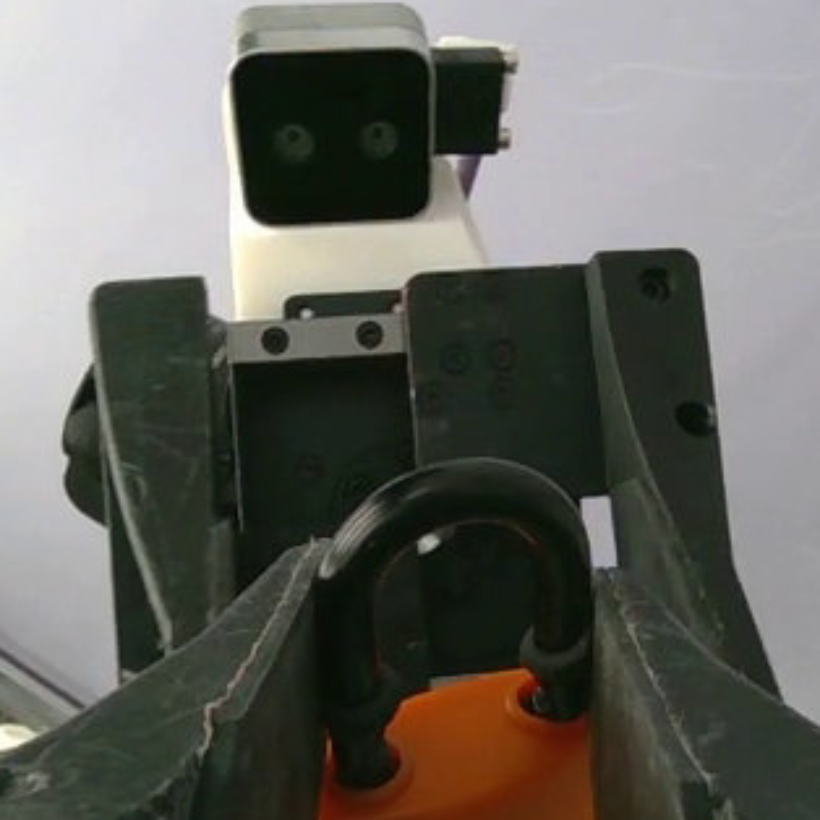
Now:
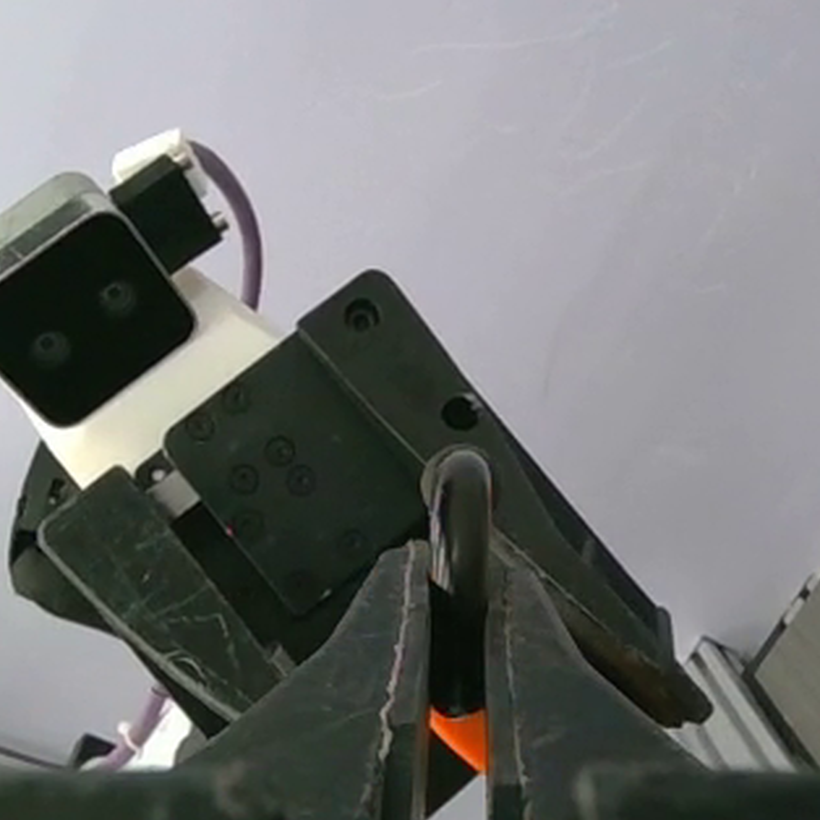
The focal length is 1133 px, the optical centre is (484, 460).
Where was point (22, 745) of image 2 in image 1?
[72, 686]
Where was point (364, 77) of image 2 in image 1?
[562, 83]
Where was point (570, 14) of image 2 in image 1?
[802, 55]
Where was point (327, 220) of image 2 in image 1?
[492, 227]
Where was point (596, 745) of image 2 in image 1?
on the gripper
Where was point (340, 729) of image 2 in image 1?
on the gripper
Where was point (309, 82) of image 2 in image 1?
hidden
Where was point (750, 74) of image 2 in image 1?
out of view
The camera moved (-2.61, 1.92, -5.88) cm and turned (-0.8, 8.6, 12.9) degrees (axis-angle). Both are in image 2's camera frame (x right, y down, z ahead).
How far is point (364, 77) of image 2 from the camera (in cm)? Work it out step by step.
Same point in image 1: (562, 83)
Lens distortion: small
Corrected for the turn = (562, 83) rotated by (0.8, -8.6, -12.9) degrees = (304, 74)
Parallax in x = 304 - 364 = -60 px
Pixels from centre = 304 - 484 = -180 px
Depth = (focal length * move right - pixels from centre * move ahead) / parallax = (1133 * (-2.61) - (-180) * (-5.88)) / (-60) = (-2957.13 - 1058.4) / (-60) = -4015.53 / (-60) = 66.9 cm
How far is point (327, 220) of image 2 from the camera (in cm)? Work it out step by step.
Same point in image 1: (492, 227)
Lens distortion: small
Corrected for the turn = (492, 227) rotated by (0.8, -8.6, -12.9) degrees = (267, 231)
Parallax in x = 267 - 327 = -60 px
Pixels from centre = 267 - 484 = -217 px
Depth = (focal length * move right - pixels from centre * move ahead) / parallax = (1133 * (-2.61) - (-217) * (-5.88)) / (-60) = (-2957.13 - 1275.96) / (-60) = -4233.09 / (-60) = 70.6 cm
